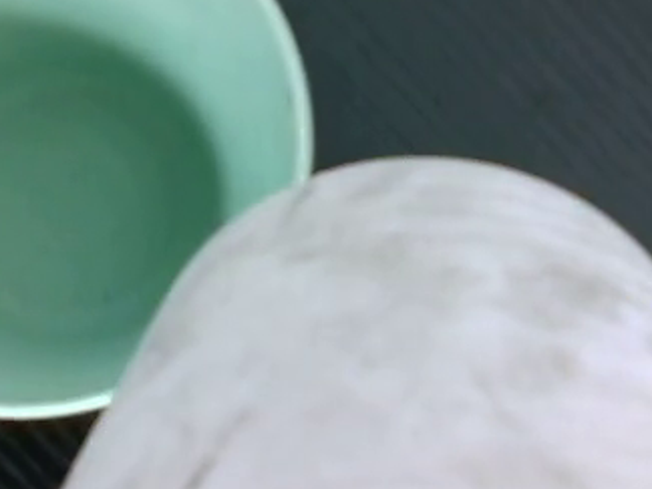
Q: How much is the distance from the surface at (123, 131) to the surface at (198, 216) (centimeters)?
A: About 2.4cm, straight-line.
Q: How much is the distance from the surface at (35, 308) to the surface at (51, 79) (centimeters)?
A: About 4.9cm, straight-line.
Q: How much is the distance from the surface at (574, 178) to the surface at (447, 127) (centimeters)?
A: About 3.0cm, straight-line.
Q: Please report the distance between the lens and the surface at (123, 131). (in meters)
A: Its depth is about 0.258m.
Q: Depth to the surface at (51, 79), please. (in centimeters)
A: 25.3cm from the camera.
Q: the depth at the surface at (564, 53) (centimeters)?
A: It's roughly 28.3cm from the lens.
